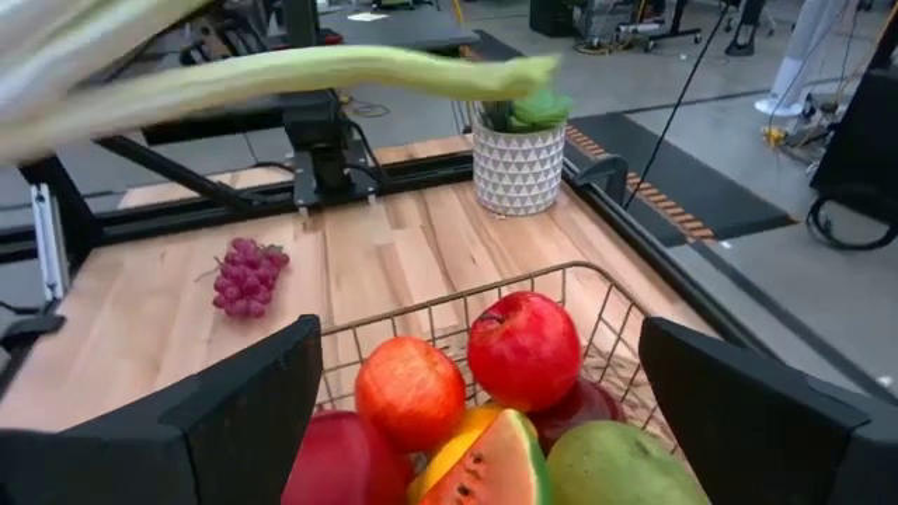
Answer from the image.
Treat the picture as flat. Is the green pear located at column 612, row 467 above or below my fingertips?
below
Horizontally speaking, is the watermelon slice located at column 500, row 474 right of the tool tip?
yes
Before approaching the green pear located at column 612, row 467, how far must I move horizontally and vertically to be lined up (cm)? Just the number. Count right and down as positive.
(7.1, 11.8)
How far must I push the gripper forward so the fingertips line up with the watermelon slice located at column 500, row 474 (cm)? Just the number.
5.4
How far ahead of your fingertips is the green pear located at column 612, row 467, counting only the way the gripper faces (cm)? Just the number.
7.4
